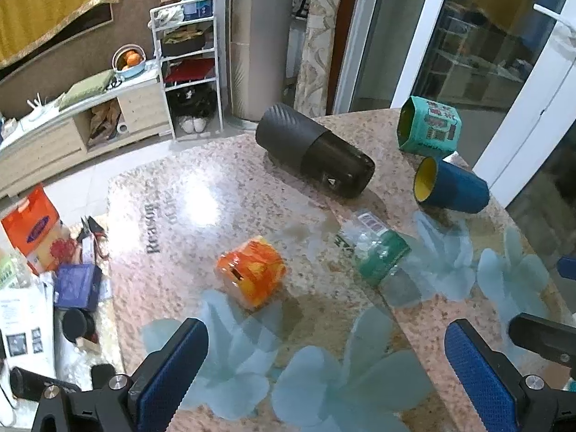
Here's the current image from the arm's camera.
[request] What's the black cylinder at (299,142)'s width?
[reply] Approx. 8 centimetres
[request] Compute the depth of the teal box in camera coordinates.
[reply] Approx. 44 centimetres
